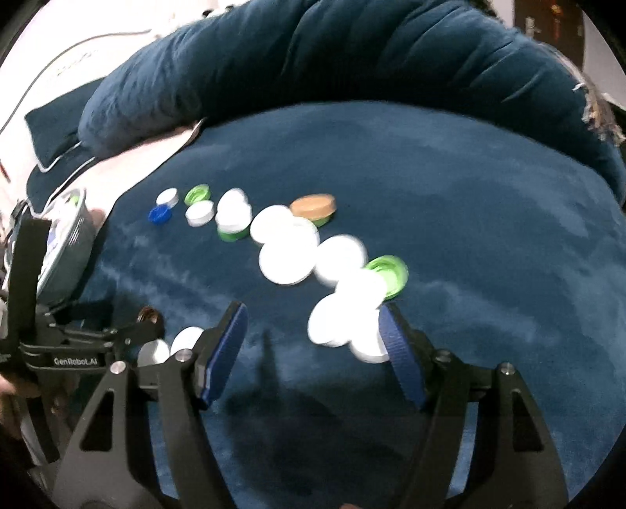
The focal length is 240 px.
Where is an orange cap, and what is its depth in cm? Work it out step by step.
Location: (313, 206)
Edge pixels: (290, 210), (335, 204)
Size in pixels = sqrt((335 - 290)^2 + (210 - 204)^2) = 45 px
True size: about 3.9 cm
Distance = focal length * true size / size in pixels = 240 * 3.9 / 45 = 20.8 cm
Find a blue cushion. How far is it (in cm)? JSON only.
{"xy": [313, 59], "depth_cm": 33.7}
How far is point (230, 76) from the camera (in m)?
0.365
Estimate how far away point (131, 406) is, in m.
0.049
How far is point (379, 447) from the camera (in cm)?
9.9
